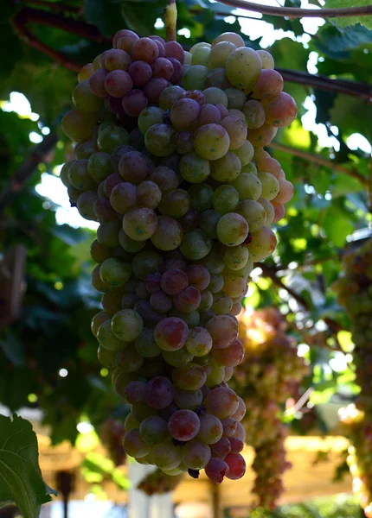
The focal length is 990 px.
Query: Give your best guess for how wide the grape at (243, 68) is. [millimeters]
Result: 21mm
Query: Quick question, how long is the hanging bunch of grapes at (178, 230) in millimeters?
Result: 249mm
